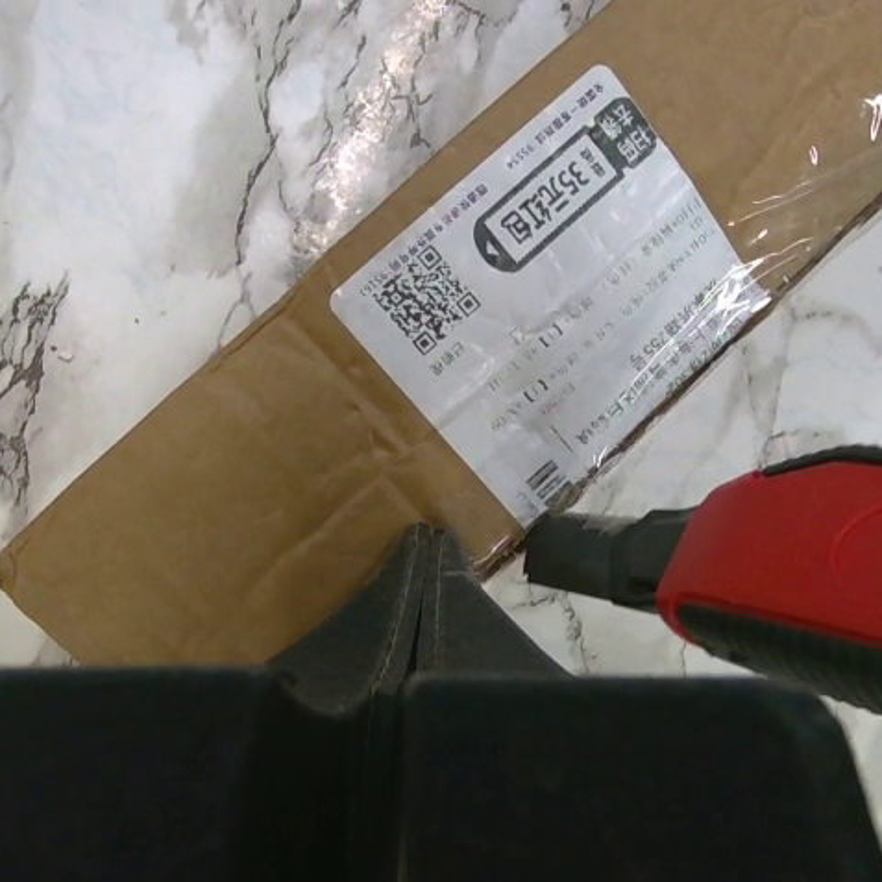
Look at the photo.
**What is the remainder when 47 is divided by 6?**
The remainder is 5.

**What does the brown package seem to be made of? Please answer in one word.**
Cardboard

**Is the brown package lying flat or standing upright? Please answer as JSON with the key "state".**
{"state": "lying flat"}

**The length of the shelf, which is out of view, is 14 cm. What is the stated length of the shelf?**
14 cm

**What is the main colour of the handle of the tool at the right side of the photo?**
The handle of the tool is mainly red.

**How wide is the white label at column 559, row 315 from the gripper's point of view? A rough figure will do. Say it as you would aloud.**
seven centimetres

